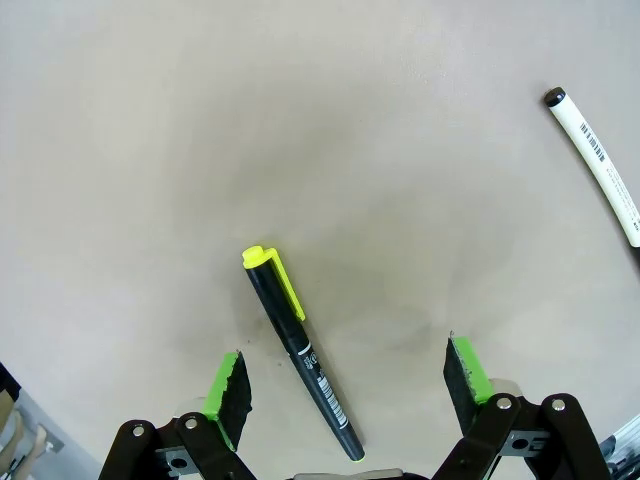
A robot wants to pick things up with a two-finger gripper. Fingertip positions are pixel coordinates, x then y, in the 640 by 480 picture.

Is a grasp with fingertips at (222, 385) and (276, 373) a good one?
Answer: No

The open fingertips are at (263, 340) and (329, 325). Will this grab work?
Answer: Yes

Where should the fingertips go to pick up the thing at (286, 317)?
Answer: [[284, 381], [349, 365]]

